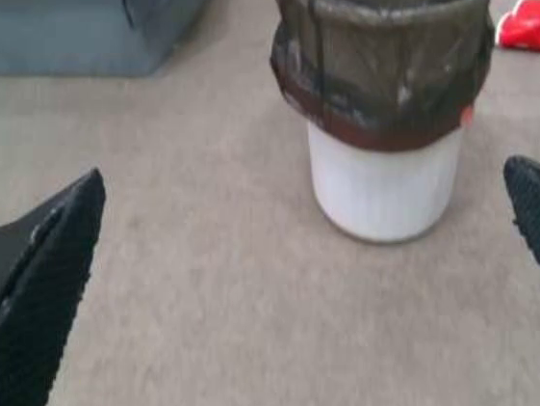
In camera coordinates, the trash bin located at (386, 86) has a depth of 514mm.
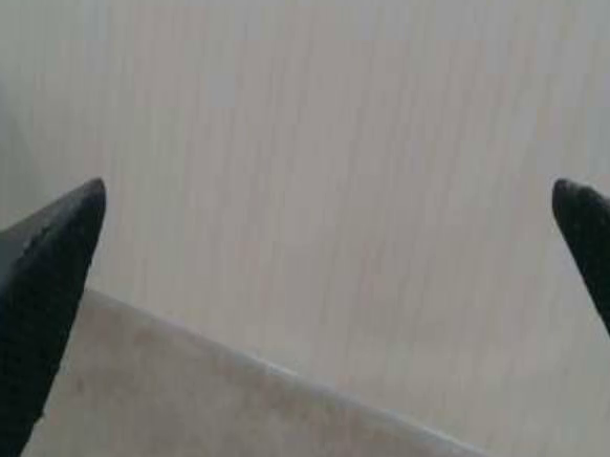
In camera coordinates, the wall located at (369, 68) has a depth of 716mm.
